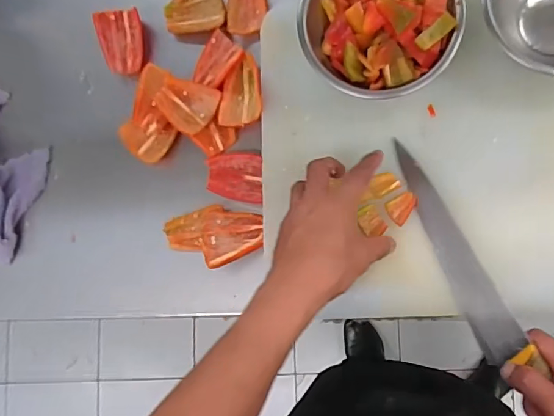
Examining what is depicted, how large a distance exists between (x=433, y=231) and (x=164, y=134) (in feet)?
1.061

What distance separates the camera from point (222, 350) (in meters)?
0.365

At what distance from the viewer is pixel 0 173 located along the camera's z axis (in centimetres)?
62.8

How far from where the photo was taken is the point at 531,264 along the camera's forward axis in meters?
0.426

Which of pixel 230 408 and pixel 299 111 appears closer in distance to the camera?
pixel 230 408

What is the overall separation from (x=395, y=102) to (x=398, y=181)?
0.082 metres

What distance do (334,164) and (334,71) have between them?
0.306 ft

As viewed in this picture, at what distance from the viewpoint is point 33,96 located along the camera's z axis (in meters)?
0.655

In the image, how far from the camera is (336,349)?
1333 mm

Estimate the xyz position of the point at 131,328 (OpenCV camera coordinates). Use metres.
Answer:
(-0.429, 0.377, 1.569)

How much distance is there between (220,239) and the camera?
54.9 centimetres

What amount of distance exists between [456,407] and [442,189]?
0.247 m

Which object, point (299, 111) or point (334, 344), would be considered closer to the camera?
point (299, 111)

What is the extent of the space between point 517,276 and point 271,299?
24.2 centimetres

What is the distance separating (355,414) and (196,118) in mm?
366

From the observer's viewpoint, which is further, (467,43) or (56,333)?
(56,333)

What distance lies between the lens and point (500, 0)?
0.442 m

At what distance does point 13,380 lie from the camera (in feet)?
5.463

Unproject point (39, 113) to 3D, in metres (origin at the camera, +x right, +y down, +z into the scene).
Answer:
(-0.277, -0.113, 0.653)

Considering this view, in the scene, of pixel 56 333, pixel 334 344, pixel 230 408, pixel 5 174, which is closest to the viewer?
pixel 230 408

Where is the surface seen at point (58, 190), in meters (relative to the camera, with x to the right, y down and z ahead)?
(-0.255, -0.019, 0.641)

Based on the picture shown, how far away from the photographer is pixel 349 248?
395 millimetres

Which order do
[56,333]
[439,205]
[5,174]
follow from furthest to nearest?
1. [56,333]
2. [5,174]
3. [439,205]
